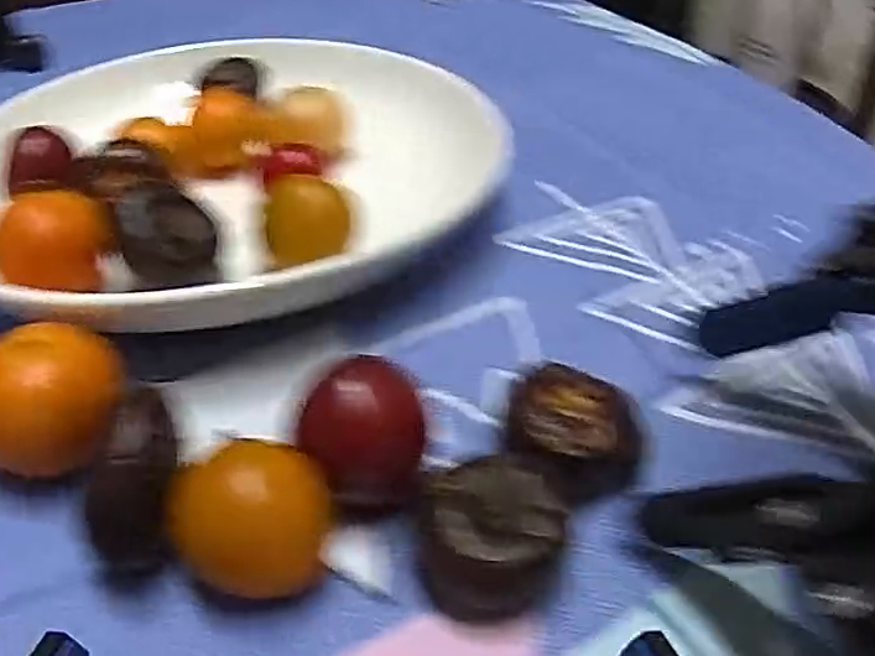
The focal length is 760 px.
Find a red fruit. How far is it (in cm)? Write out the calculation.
Location: (359, 426)
Endpoints: (323, 468), (419, 396)
Span in the image = √((419 − 323)² + (468 − 396)²) = 120 px
True span ≈ 3.0 cm
Distance from the camera = focal length × true span / span in the image = 760 × 3.0 / 120 = 19.0 cm
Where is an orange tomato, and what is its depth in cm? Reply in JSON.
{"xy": [42, 381], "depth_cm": 19.4}
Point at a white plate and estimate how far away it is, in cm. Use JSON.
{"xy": [427, 157], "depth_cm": 32.4}
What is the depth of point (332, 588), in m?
0.186
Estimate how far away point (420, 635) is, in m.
0.176
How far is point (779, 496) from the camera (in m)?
0.149
